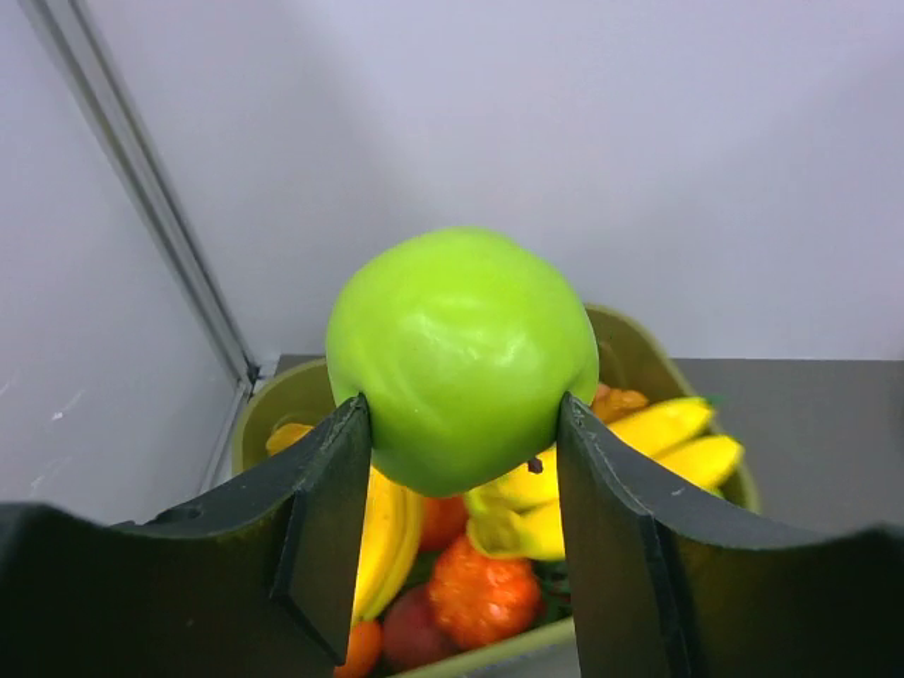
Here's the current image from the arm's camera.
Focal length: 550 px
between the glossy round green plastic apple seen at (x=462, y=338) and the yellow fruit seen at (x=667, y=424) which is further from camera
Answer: the yellow fruit
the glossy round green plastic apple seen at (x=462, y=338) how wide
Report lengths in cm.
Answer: 6.4 cm
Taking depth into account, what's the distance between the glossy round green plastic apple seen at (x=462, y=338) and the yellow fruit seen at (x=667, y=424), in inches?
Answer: 10.9 in
